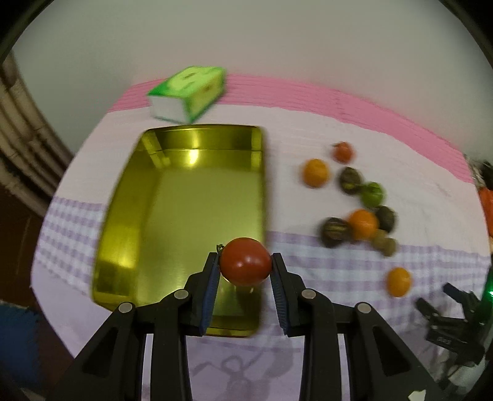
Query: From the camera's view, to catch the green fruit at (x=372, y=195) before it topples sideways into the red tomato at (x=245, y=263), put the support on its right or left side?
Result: left
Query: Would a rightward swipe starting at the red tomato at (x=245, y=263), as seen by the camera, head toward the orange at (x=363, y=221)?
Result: yes
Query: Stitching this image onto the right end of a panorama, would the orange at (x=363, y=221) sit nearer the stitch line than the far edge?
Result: no
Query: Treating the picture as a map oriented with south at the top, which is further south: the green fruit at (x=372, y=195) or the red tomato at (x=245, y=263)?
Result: the green fruit
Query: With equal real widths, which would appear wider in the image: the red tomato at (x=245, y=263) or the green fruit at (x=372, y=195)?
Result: the red tomato
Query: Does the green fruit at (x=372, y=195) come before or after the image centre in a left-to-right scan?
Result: after
